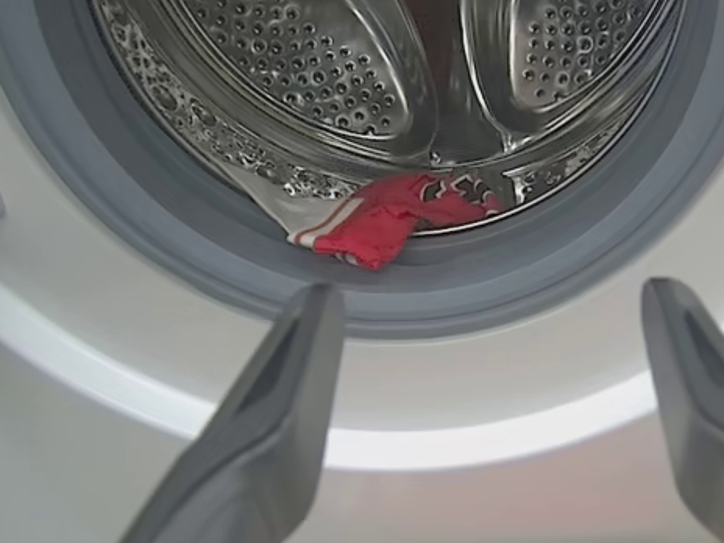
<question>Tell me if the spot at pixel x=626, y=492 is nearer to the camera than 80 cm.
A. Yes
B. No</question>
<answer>A</answer>
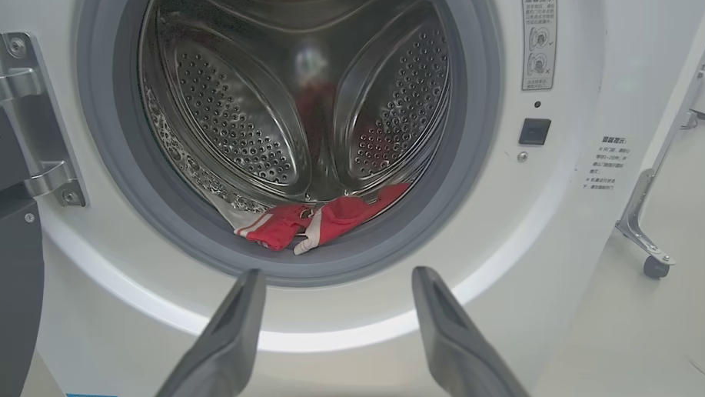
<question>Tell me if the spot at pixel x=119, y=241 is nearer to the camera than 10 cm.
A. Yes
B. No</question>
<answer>B</answer>
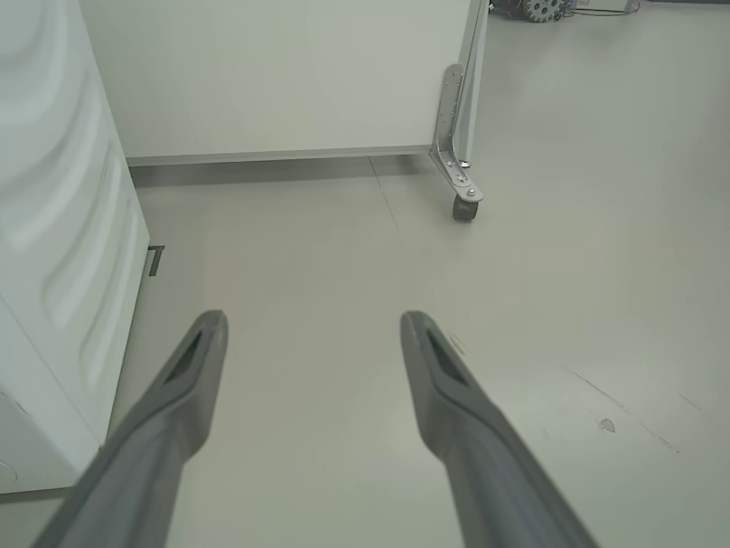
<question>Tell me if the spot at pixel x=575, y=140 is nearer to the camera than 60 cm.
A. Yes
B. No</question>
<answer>B</answer>
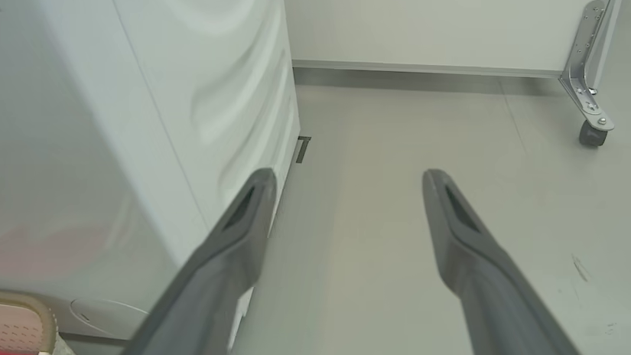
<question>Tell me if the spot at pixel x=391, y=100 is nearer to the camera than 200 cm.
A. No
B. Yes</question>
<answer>B</answer>
